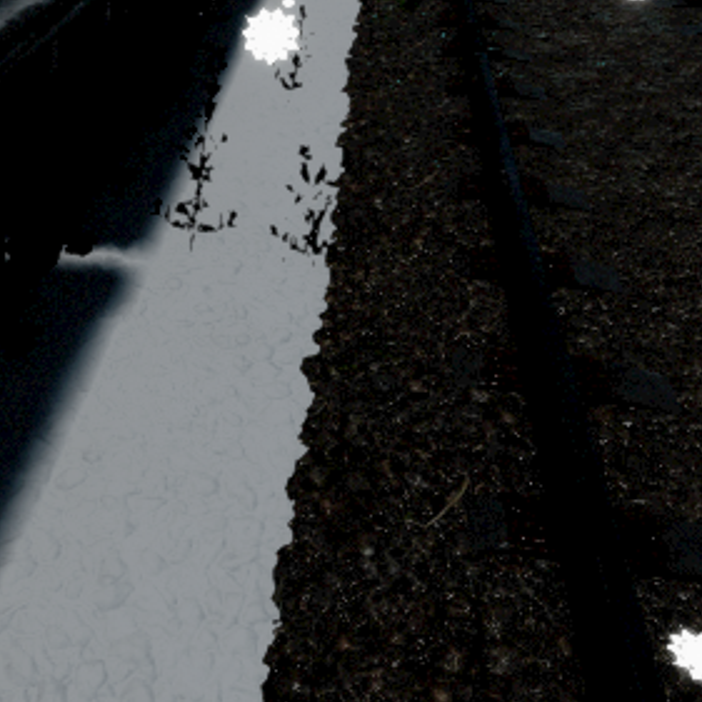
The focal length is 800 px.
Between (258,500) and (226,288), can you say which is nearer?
(258,500)

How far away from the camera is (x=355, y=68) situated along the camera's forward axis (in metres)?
5.95

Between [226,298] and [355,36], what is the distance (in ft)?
12.7

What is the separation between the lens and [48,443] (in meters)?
2.79

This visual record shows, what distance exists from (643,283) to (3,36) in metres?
2.97

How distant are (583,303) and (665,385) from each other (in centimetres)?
53

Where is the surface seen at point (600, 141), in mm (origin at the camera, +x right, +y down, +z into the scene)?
(1476, -1289, 5010)

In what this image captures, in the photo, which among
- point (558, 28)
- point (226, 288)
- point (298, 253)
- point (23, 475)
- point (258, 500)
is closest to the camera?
point (23, 475)

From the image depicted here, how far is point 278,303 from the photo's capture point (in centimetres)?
361

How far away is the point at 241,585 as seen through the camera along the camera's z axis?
8.50 ft

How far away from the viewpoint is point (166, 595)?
247 cm

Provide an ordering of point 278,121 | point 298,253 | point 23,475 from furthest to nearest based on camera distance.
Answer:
point 278,121 > point 298,253 > point 23,475

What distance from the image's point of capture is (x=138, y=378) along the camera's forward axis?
310 centimetres

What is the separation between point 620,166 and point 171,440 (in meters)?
3.17

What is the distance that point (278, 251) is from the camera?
3.94m

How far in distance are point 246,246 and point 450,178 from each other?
129cm

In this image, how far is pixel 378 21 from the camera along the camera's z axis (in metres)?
6.78

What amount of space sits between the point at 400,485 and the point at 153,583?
0.89 m

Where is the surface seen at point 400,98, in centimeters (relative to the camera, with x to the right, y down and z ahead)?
(34, -174, 542)

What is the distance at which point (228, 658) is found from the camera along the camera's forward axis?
240cm

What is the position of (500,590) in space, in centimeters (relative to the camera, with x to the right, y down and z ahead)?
(41, 68, 259)

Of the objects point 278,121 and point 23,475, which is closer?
point 23,475

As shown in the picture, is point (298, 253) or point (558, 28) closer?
point (298, 253)
